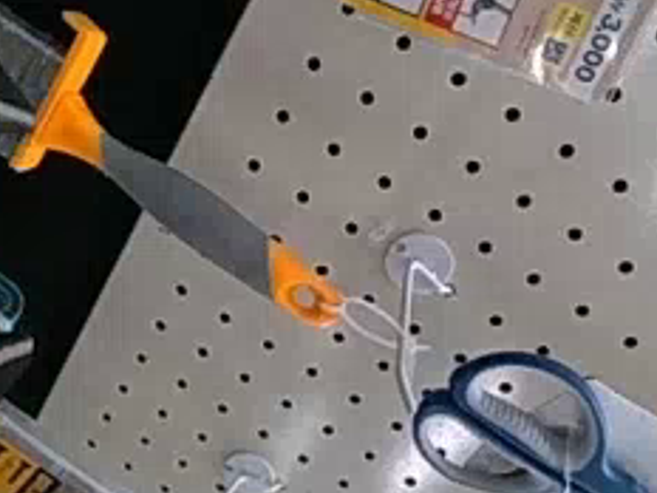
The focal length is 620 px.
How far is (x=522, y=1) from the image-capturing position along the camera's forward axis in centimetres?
18.5

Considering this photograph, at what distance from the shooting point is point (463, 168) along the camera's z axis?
0.291 m

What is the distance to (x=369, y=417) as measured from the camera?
1.166 feet

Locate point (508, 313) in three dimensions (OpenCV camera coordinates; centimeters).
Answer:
(9.0, 3.3, 31.6)

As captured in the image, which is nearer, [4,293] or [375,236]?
[4,293]

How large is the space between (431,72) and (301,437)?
0.224m

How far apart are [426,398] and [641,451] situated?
0.260 ft

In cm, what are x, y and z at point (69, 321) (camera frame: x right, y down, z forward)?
(-16.6, 4.8, 38.2)

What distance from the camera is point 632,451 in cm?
23.5

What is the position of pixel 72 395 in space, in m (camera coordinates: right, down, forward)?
(-0.167, 0.097, 0.389)

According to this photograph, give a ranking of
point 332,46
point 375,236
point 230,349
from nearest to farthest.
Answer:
point 332,46, point 375,236, point 230,349

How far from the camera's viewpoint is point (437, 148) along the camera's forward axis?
28.9cm

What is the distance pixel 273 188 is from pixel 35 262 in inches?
6.83

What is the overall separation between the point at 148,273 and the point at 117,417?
0.112 m

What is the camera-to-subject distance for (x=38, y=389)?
1.354ft

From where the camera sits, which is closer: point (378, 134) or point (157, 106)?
point (378, 134)

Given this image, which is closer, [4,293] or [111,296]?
[4,293]

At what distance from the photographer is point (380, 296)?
32.4 centimetres

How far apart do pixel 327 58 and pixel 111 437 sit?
0.926 ft

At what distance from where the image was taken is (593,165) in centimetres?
28.1

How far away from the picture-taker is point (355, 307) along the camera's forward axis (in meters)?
0.329

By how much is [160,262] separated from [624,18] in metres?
0.249

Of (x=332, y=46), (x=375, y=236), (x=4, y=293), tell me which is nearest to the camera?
(x=4, y=293)
